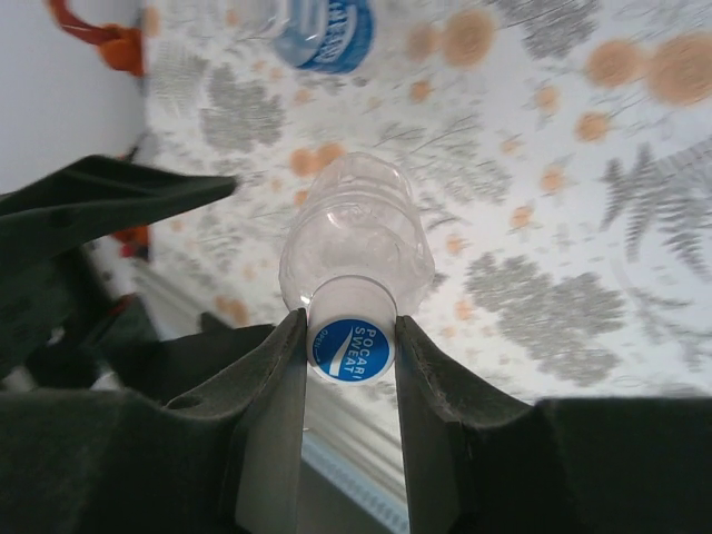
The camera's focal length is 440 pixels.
**Question:** Is the white cap at (352, 308) less than 2 inches wide?
a. No
b. Yes
**Answer:** b

**Question:** Looking through the camera, how would the white cap at (352, 308) have to move, left/right, up/down and forward/back, to end up at the blue label at (349, 349)?
**Answer:** left by 0.0 inches, then down by 0.5 inches, then back by 0.0 inches

